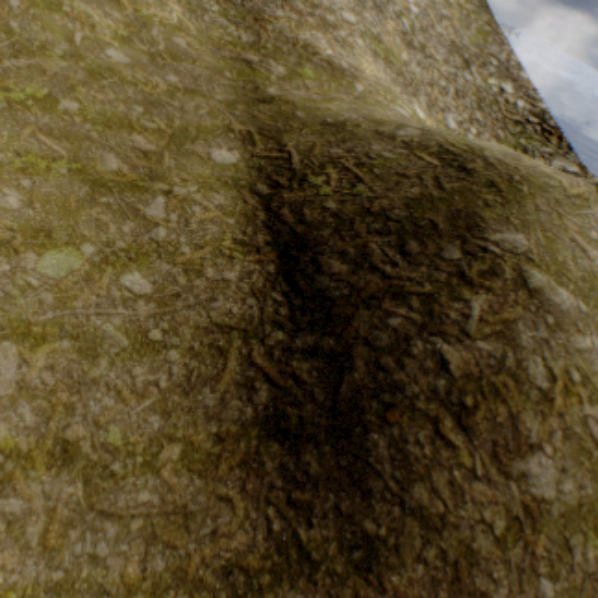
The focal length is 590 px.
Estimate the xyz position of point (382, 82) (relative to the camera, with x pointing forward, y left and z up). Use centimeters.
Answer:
(3386, -453, 1237)

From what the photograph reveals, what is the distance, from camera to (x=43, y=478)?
47.0ft

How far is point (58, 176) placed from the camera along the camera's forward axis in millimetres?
18239

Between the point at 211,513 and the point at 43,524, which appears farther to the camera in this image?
the point at 211,513

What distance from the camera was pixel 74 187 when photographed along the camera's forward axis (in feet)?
60.4

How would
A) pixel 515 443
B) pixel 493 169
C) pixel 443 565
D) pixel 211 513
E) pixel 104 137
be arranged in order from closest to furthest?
pixel 211 513, pixel 443 565, pixel 515 443, pixel 104 137, pixel 493 169

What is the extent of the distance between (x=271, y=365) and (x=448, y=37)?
3953 cm

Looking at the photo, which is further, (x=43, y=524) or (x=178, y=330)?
(x=178, y=330)

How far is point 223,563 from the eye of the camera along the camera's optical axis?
15.5 m

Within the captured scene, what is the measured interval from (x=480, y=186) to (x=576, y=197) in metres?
3.97

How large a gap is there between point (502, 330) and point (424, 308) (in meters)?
2.33

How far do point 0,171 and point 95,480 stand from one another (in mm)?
9713

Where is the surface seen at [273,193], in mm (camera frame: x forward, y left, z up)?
(21531, 1034, 3902)

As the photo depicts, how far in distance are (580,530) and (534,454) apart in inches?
96.5

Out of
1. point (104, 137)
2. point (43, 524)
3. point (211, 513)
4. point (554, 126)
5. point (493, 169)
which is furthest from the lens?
point (554, 126)

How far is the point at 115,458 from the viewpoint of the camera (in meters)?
15.4

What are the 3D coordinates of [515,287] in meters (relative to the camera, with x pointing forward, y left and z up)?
(20.04, -6.45, 0.49)

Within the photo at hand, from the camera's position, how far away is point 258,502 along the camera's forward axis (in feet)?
53.4

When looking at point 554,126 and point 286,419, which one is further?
point 554,126

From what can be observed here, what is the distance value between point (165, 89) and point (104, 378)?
13523 mm

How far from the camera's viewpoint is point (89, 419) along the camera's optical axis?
1546 cm

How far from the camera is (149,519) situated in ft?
50.1

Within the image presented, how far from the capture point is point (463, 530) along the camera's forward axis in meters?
17.5
